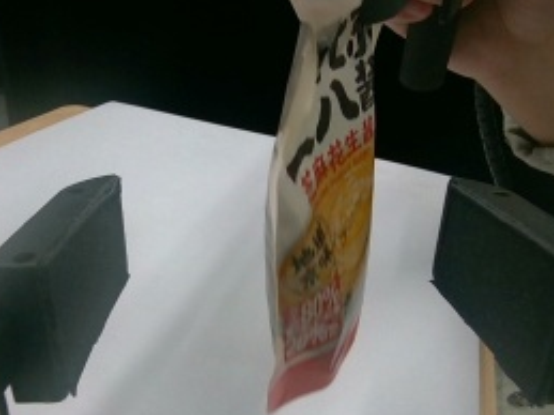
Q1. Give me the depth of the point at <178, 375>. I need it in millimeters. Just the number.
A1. 273

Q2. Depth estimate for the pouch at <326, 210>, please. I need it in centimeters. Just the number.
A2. 13.4

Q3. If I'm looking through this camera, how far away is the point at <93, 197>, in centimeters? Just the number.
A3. 9.3

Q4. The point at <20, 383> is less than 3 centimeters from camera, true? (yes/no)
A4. no

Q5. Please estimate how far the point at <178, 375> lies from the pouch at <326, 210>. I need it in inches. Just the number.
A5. 7.3

